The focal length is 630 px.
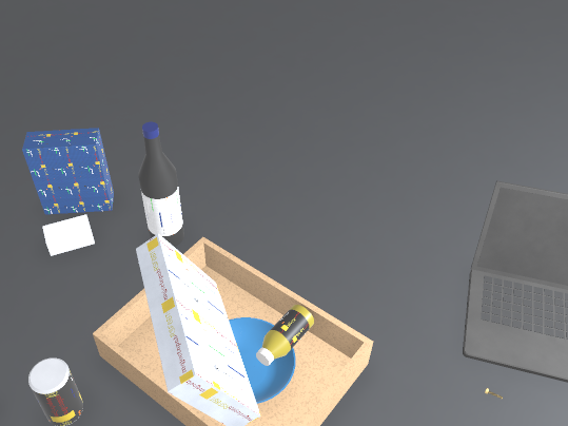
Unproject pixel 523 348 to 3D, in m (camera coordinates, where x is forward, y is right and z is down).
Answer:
(1.186, 0.438, 0.249)

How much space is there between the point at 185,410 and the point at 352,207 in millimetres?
635

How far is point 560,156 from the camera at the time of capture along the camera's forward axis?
1.592m

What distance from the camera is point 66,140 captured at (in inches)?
50.70

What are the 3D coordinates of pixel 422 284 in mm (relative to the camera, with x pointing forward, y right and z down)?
(1299, 279, 145)

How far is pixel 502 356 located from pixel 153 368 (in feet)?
2.092

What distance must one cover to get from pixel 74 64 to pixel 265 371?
1175 mm

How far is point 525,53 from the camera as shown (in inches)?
75.60

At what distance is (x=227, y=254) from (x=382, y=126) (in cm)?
63.9

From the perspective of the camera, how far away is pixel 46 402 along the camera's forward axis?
0.986 metres

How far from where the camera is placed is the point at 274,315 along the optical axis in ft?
4.027

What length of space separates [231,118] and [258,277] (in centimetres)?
60.7

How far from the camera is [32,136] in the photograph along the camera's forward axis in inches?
50.99

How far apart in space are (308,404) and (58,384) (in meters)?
0.426

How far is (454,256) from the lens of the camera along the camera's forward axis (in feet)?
4.442

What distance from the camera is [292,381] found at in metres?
1.129

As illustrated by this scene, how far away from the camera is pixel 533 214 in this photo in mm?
1244

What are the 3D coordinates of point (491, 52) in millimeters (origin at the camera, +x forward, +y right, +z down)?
(1922, 610, -474)
